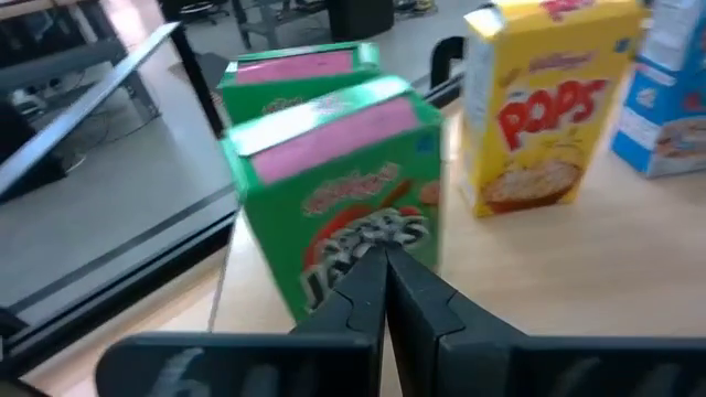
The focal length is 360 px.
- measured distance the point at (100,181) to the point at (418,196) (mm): 2477
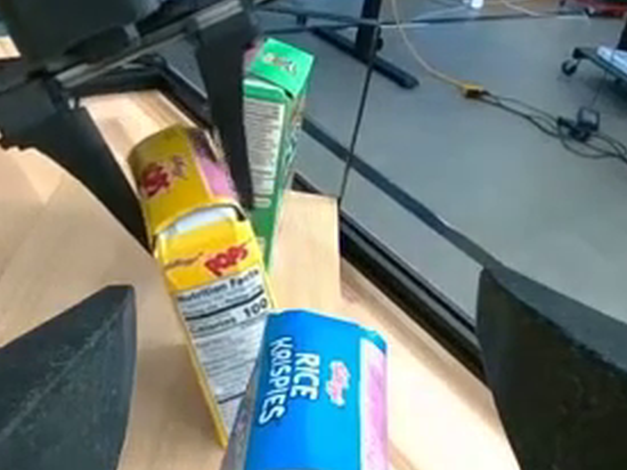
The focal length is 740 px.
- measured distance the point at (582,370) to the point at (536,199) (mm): 2732
